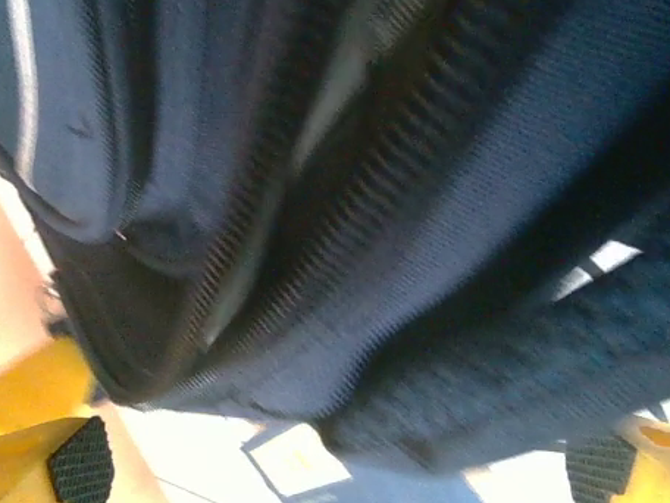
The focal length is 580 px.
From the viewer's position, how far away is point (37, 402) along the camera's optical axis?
16.2 centimetres

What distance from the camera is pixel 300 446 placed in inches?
12.90

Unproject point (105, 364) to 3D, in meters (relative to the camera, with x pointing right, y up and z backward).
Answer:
(-0.067, -0.033, -0.168)

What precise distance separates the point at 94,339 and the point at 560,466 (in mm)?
150

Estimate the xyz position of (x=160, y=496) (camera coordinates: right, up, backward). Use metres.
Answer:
(-0.205, -0.288, -0.687)

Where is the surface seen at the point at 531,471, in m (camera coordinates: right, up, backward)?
(0.066, -0.074, -0.199)

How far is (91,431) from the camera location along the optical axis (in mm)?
89

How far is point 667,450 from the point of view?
0.074 metres

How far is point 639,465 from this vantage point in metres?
0.074

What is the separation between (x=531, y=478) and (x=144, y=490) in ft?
1.942

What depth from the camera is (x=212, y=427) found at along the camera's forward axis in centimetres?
43.2

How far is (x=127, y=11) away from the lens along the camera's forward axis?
0.350 ft

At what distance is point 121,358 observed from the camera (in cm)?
16.8

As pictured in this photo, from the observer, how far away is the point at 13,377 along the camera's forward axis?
0.163 m
